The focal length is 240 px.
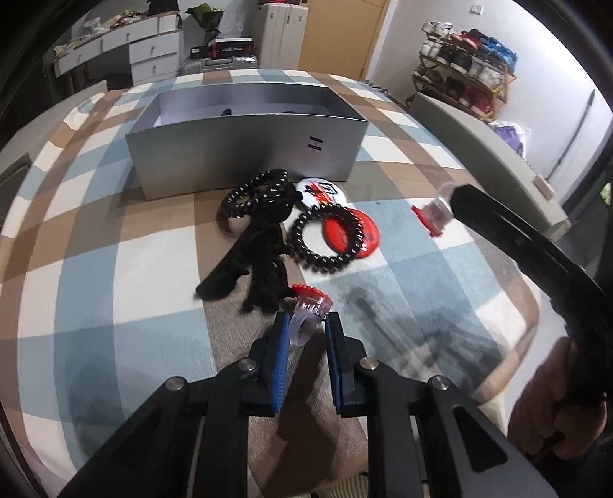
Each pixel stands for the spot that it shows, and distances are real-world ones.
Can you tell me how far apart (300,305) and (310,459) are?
85 mm

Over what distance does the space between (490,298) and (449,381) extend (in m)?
0.16

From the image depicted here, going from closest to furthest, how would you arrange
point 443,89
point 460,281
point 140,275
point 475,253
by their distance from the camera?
1. point 140,275
2. point 460,281
3. point 475,253
4. point 443,89

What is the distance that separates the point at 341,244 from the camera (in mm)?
161

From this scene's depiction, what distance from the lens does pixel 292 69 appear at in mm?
1246

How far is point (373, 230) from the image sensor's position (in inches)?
6.75

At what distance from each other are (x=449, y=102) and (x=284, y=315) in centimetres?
173.8

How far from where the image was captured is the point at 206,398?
2.49 inches

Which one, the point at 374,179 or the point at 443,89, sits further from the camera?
the point at 443,89

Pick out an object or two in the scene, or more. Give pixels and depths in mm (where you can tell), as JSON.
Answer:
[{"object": "black clip", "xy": [264, 256], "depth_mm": 134}, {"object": "white badge", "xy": [322, 190], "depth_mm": 185}, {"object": "open silver box", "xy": [245, 153], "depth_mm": 155}, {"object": "grey bench", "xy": [479, 146], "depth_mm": 316}, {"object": "black coil band", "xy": [253, 195]}, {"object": "black bead bracelet", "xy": [330, 245]}]

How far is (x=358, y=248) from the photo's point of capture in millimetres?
154

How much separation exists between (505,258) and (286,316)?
0.26m

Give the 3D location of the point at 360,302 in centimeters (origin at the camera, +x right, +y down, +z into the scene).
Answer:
(3.4, 2.6, 14.5)

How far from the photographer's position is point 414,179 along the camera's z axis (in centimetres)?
24.0

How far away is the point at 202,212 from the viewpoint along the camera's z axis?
16.0 centimetres

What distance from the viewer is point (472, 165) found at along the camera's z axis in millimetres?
338

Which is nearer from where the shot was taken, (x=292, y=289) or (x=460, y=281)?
(x=292, y=289)

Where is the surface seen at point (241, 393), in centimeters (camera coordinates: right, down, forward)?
(-2.1, 4.2, 6.5)
